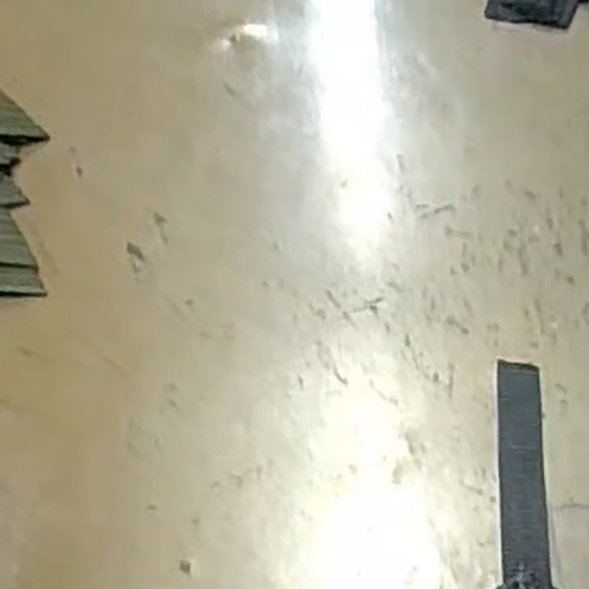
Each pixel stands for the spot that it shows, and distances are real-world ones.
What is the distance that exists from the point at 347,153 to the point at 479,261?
7.6 centimetres

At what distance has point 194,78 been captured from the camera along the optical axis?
43.2cm

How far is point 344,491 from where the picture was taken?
34.1 centimetres

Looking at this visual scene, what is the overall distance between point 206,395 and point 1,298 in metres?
0.098

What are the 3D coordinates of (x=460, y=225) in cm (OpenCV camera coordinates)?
(6.8, -2.8, 37.9)

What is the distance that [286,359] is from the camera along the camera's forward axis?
0.366m

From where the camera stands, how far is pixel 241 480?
350 millimetres

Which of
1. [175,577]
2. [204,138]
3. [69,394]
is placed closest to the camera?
[175,577]

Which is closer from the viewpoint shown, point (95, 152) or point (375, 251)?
point (375, 251)

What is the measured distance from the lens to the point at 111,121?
0.424 meters

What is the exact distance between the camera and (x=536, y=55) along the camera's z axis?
41.2cm

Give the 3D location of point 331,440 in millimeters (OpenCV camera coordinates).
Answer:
(14, 55, 350)

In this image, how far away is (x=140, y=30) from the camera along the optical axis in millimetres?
448

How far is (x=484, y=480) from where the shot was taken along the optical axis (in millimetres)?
334

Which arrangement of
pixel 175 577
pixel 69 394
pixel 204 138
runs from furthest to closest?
pixel 204 138, pixel 69 394, pixel 175 577

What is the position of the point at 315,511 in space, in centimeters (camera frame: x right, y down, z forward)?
(0.8, 7.9, 34.0)

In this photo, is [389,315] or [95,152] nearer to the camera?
[389,315]

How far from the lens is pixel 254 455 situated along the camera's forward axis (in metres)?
0.353

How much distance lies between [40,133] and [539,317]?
0.228m

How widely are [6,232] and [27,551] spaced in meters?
0.134

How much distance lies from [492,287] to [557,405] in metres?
0.054

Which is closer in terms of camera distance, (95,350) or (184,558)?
(184,558)

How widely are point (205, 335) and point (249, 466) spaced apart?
2.22 inches
